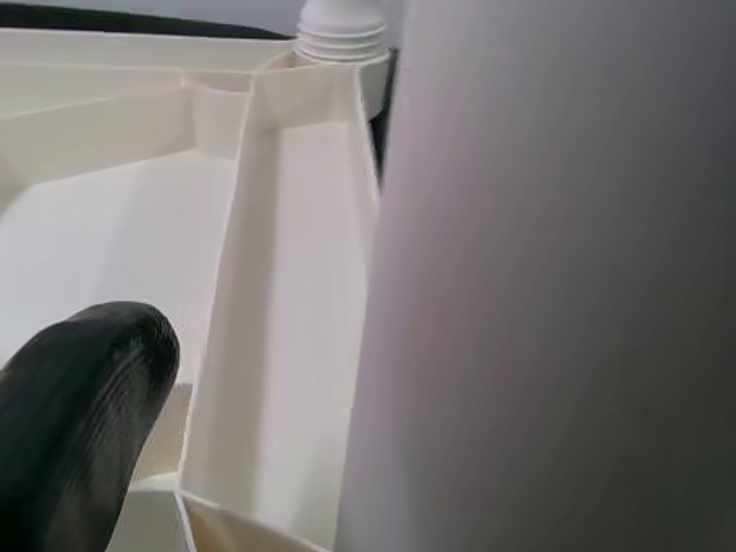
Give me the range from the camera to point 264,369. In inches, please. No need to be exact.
7
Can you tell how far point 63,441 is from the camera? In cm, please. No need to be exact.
6
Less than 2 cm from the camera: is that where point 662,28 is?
No
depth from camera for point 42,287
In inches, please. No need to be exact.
8
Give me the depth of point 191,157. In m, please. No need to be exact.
0.30
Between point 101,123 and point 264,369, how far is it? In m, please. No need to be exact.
0.17
